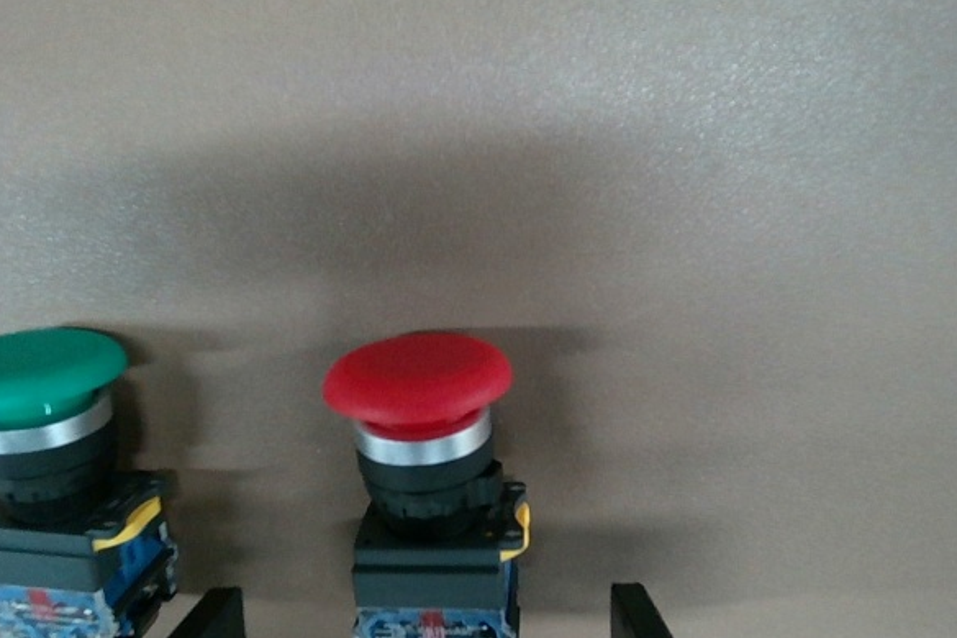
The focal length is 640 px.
**Question:** To grab the green button at (27,379), should the gripper head left or right in the camera's view?
**Answer:** left

**Question:** Suppose the green button at (27,379) stays put and the gripper edges left from the camera's view. Does the gap between them shrink?
**Answer:** yes

